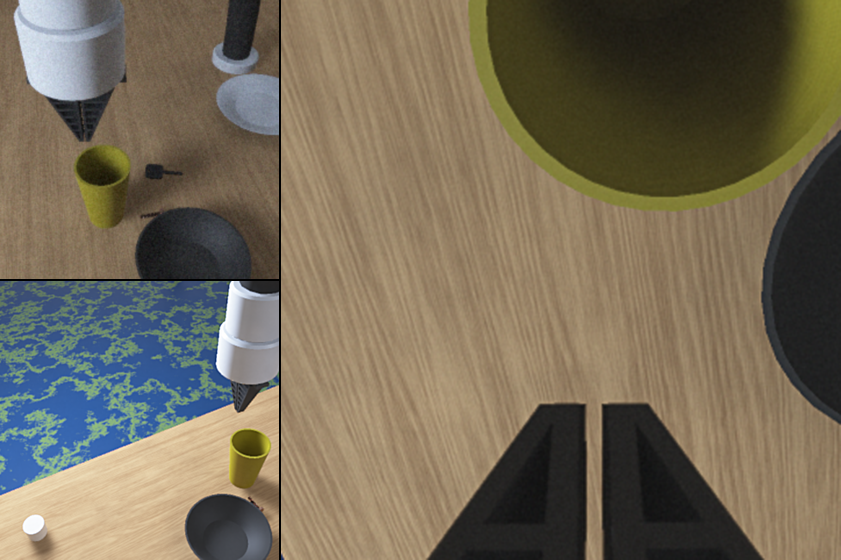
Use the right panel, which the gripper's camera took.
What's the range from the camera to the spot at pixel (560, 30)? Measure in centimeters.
19.0
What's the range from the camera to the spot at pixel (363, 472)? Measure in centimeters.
32.9
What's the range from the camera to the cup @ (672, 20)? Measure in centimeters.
22.3
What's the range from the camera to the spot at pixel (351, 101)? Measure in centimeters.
24.9
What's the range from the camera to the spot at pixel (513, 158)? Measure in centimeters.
25.7
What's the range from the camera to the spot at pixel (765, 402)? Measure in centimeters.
30.4
